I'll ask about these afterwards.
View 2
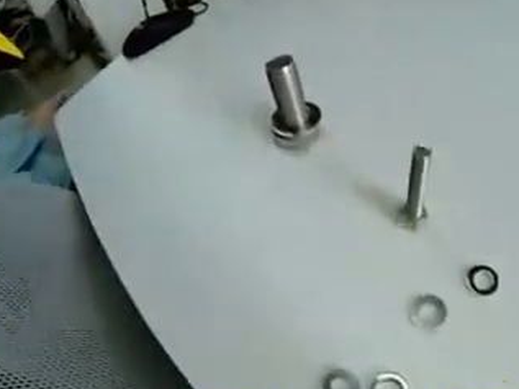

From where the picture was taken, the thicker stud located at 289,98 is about 0.222 meters away.
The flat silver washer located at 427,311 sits 0.161 meters from the camera.
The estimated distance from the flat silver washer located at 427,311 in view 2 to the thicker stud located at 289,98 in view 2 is 0.156 meters.
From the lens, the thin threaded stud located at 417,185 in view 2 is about 0.166 meters away.
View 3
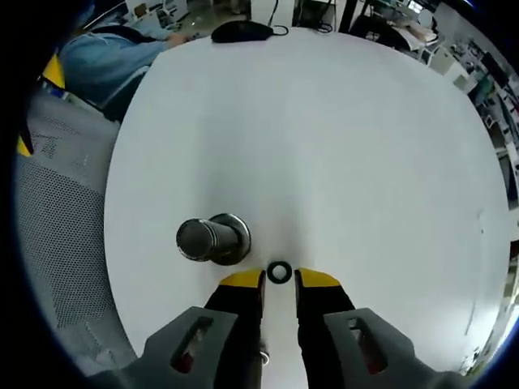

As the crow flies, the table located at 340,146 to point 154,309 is 0.254 meters.
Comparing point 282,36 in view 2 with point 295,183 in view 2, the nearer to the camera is point 295,183 in view 2.
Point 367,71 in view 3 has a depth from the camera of 0.201 meters.
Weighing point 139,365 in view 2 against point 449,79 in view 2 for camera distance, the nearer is point 139,365 in view 2.
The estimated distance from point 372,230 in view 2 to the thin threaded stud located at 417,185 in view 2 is 0.044 meters.
